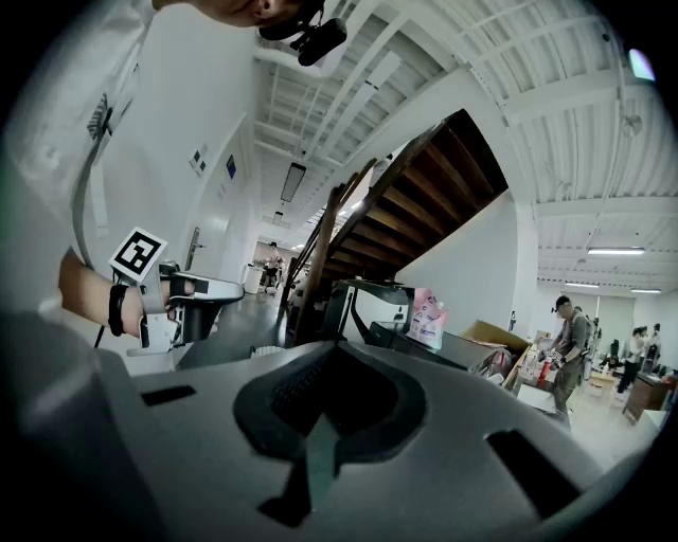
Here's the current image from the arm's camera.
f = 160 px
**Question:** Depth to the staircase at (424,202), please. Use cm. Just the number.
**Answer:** 159

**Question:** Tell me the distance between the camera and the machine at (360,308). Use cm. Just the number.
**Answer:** 124

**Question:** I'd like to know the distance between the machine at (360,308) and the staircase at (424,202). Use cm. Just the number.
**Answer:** 135

